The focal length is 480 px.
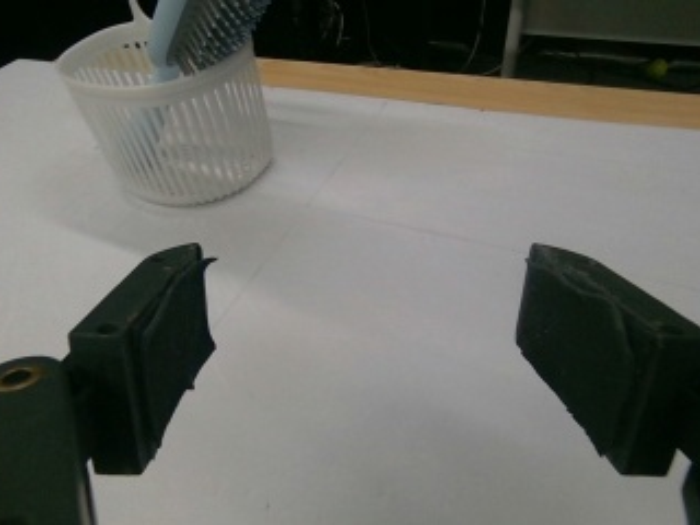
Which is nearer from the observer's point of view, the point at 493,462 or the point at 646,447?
the point at 646,447

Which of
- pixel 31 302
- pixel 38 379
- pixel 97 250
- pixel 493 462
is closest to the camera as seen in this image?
pixel 38 379

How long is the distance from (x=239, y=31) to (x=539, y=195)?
20.6 cm

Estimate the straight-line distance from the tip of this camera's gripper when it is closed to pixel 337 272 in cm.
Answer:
16.4

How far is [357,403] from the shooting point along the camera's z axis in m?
0.218

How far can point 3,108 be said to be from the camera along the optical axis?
1.616 feet

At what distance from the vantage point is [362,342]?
0.241m

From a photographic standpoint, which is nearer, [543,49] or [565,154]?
[565,154]

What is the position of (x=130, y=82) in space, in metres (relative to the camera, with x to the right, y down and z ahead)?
(-0.172, -0.141, 0.361)

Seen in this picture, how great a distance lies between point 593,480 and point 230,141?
267 millimetres

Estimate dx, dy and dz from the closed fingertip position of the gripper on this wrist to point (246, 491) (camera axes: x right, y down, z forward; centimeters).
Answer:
(-4.6, 8.8, 8.1)

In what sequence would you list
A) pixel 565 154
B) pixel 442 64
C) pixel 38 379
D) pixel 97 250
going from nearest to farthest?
pixel 38 379
pixel 97 250
pixel 565 154
pixel 442 64

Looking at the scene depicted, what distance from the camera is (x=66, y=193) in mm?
363

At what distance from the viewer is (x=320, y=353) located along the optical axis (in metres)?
0.239

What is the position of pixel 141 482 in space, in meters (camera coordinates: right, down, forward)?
(-0.090, 0.095, 0.199)

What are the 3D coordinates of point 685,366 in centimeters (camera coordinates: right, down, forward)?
(4.7, 1.5, 6.9)

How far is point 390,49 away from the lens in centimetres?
189.8

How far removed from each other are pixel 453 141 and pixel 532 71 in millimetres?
1764

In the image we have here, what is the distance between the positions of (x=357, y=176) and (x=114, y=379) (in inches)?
11.32

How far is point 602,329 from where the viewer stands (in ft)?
0.253

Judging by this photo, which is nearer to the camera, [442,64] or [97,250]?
[97,250]

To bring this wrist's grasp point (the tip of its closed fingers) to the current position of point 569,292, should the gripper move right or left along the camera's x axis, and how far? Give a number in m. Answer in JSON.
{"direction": "right", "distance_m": 0.035}

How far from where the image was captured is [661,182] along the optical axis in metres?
0.306

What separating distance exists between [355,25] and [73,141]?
1.676m

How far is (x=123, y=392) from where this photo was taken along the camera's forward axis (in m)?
0.067

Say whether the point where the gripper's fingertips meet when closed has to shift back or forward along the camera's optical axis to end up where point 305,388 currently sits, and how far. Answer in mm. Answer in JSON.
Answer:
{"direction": "forward", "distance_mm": 113}

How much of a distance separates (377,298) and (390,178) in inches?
4.30
